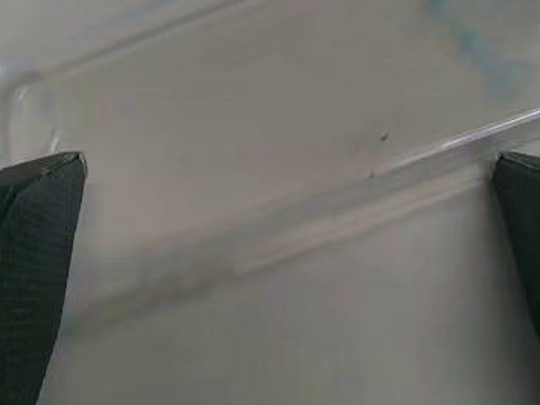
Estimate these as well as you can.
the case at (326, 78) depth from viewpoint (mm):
110
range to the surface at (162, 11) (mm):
119
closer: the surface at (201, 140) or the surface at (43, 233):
surface at (43, 233)
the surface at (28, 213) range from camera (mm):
75
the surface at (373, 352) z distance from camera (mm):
93
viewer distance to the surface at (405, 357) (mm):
92
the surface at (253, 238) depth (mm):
101
